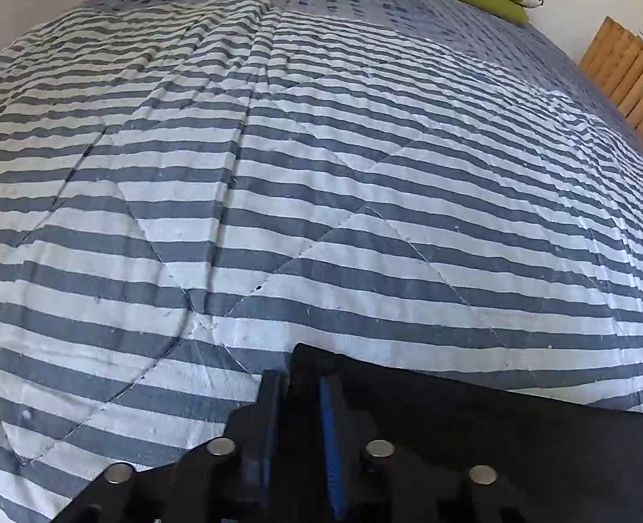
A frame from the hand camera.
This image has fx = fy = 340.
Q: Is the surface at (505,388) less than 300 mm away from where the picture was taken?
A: Yes.
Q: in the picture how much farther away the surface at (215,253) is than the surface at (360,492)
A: Around 88 mm.
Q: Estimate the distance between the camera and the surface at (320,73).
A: Around 248 mm.
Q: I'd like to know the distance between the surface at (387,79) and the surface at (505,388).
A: Around 259 mm.
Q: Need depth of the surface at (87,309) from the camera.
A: Around 120 mm.
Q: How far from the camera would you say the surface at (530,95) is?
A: Around 353 mm.
